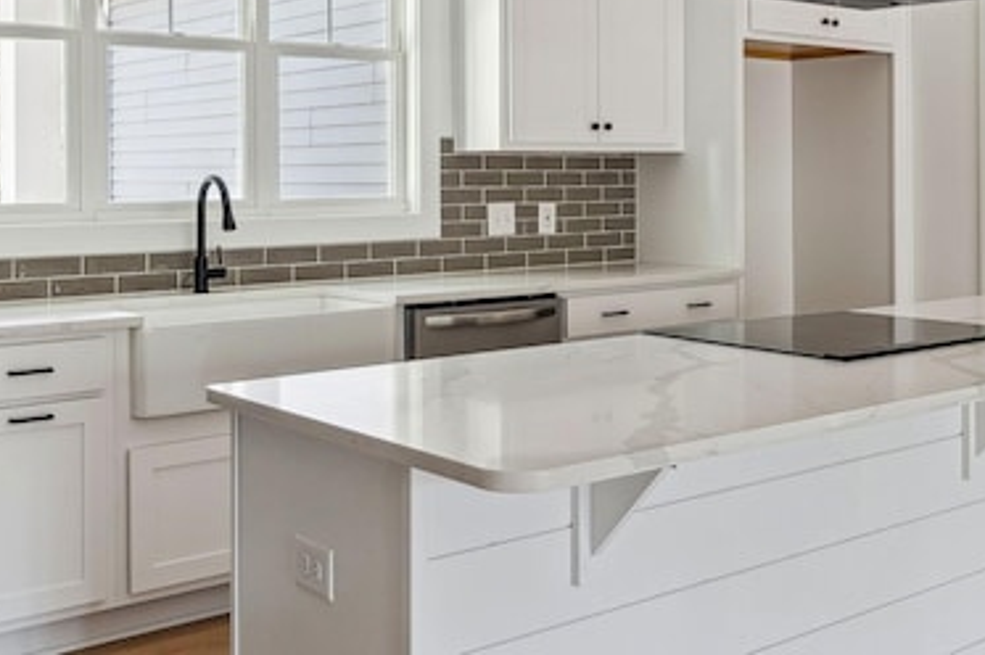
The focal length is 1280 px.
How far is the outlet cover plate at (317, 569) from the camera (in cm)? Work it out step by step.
Endpoints: (297, 536), (333, 602)
Actual span ≈ 12.6 cm
Span in pixels = √((333 − 297)² + (602 − 536)²) = 75 px
Distance = focal length × actual span ÷ span in pixels = 1280 × 12.6 ÷ 75 = 215.0 cm
